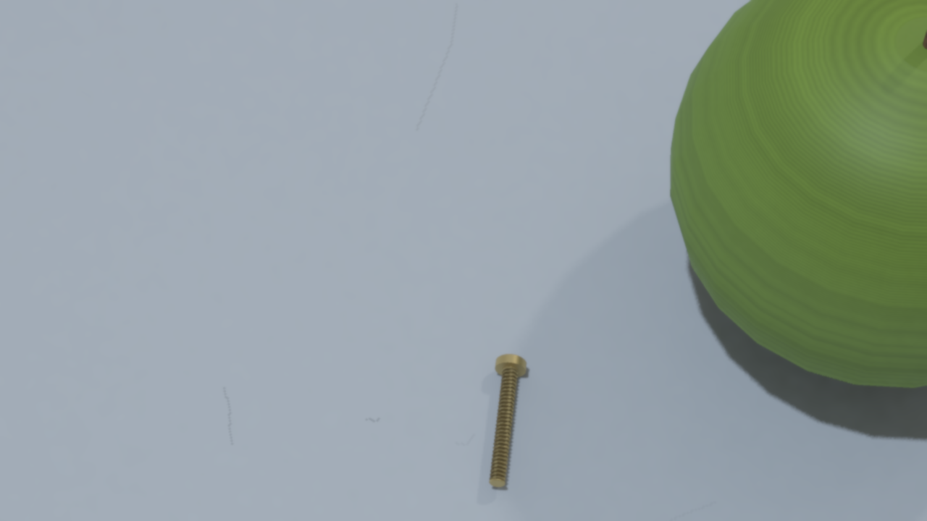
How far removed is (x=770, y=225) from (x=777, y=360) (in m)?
0.053

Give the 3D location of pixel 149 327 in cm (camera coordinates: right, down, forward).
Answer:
(-5.9, 1.2, 38.0)

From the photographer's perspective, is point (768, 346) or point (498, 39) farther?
point (498, 39)

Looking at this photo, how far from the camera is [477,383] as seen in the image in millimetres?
374

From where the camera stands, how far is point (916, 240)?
0.320m

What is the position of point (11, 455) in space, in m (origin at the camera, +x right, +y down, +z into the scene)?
(-0.081, 0.035, 0.366)

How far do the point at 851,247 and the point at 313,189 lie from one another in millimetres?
117

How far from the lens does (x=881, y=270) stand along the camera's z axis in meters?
0.323

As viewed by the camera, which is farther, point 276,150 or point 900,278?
point 276,150

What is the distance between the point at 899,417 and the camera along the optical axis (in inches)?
14.57

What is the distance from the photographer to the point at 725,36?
1.140ft

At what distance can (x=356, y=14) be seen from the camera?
16.48 inches

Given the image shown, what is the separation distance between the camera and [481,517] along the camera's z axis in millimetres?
360

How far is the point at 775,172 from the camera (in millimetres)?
327

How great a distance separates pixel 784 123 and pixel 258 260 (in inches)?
4.38

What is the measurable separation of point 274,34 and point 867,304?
0.480 ft
